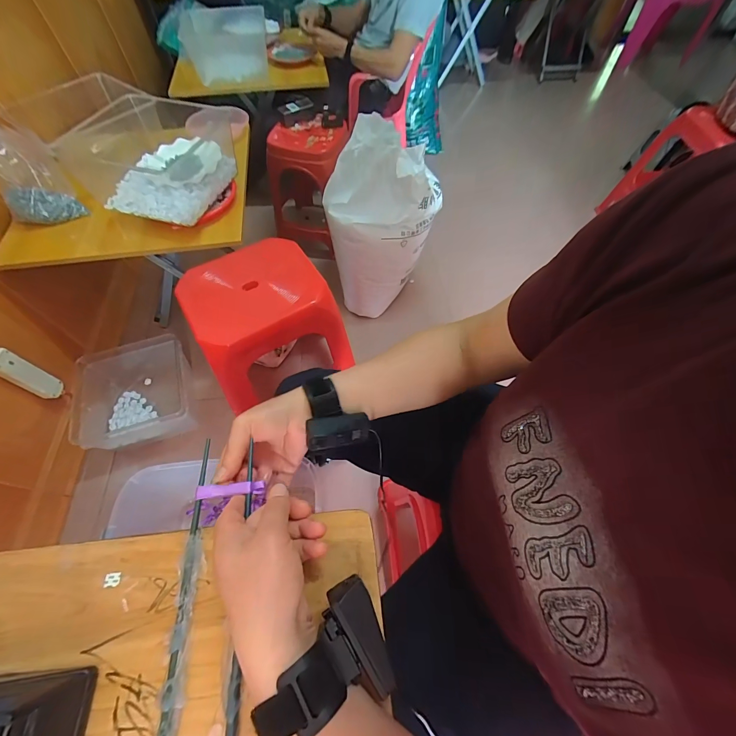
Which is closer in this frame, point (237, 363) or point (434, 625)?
point (434, 625)

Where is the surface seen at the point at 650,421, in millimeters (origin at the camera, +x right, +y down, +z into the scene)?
(156, 30, 186)

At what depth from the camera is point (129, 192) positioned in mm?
848

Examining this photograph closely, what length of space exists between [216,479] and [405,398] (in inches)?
8.90

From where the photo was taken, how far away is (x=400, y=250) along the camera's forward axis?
1.14 meters

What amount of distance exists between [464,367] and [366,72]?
1.52 m

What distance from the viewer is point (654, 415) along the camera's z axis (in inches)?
7.29

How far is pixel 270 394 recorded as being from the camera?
49.65 inches

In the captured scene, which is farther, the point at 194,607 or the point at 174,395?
the point at 174,395

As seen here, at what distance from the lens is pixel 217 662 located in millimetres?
267

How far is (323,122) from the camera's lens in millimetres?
1283

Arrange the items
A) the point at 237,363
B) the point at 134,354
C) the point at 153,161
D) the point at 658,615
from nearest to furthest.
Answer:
the point at 658,615
the point at 237,363
the point at 153,161
the point at 134,354

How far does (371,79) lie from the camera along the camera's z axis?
1387 millimetres

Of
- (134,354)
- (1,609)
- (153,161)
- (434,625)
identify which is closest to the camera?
(1,609)

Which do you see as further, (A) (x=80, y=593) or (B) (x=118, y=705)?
(A) (x=80, y=593)

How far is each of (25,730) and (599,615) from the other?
1.206 ft

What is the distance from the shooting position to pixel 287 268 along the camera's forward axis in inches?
32.34

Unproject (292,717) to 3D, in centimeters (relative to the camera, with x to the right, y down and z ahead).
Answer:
(-4.3, 19.8, 19.1)

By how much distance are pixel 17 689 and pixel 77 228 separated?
1.06 meters

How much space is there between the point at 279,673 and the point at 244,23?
2048 mm

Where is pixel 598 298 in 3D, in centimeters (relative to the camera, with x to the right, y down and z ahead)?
(15.1, -4.6, 22.1)

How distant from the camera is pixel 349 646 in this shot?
0.759 feet

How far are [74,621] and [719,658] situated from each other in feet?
1.41
